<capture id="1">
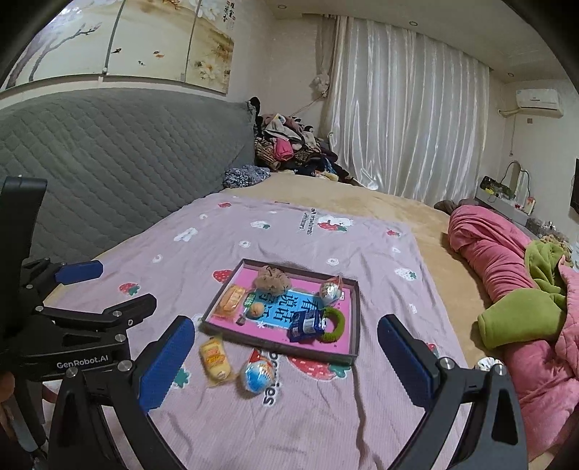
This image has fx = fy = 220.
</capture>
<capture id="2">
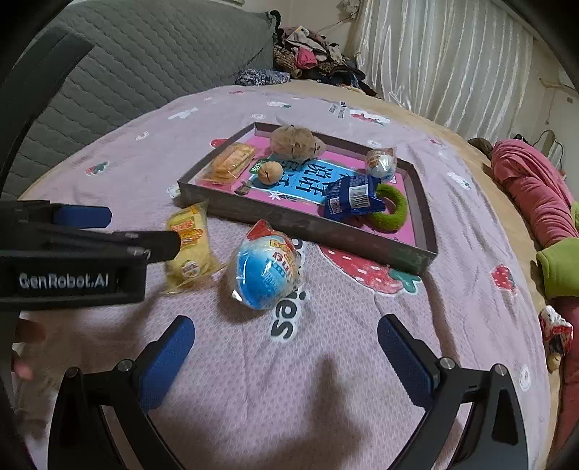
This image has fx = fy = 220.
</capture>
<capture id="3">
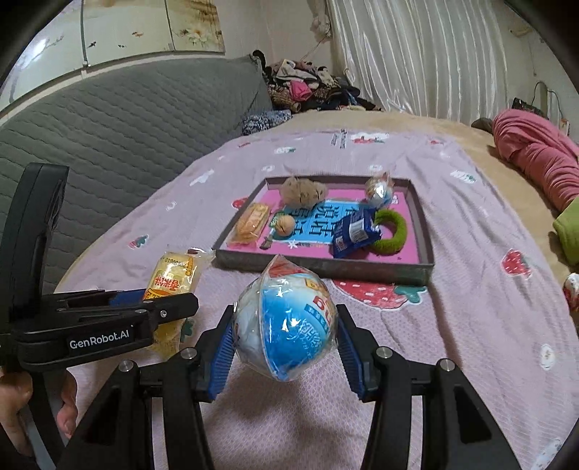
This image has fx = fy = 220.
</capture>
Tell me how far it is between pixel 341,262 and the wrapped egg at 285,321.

17.9 centimetres

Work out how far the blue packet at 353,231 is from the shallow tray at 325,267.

5.9 centimetres

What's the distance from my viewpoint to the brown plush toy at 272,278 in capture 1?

48.1 centimetres

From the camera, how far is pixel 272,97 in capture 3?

146.4 centimetres

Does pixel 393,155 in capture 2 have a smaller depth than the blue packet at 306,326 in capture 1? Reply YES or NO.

YES

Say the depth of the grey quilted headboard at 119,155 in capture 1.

57.6 centimetres

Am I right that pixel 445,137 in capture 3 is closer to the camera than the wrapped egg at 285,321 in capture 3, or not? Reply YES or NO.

NO

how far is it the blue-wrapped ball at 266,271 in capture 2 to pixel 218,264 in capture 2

4.9 centimetres

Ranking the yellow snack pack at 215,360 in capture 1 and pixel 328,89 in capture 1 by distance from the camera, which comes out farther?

pixel 328,89 in capture 1

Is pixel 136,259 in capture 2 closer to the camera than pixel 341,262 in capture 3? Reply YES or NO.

YES

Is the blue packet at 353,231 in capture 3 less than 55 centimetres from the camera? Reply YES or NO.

YES

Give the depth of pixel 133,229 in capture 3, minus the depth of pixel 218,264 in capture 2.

28.9 centimetres

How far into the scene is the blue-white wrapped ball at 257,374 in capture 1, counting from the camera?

29.5 centimetres

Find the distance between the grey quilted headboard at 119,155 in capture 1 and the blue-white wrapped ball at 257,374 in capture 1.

82.5 centimetres

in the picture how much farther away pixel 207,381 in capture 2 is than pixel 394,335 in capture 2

3.2 centimetres

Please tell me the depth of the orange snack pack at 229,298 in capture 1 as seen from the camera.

45.8 centimetres

